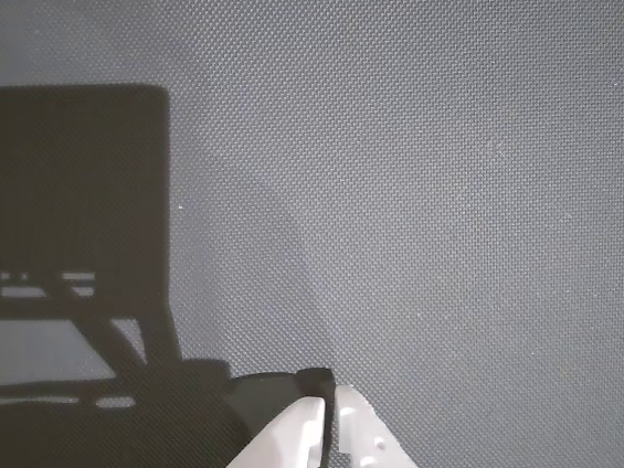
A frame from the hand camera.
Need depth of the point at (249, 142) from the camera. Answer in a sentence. I'd estimate 124 mm.
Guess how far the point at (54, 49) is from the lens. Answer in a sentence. I'd estimate 123 mm.
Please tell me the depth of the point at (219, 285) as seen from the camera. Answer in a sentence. The point at (219, 285) sits about 127 mm away.
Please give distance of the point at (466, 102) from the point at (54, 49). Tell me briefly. Estimated: 95 mm.
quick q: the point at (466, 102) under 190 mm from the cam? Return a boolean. true
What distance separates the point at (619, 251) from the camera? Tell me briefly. Around 124 mm.
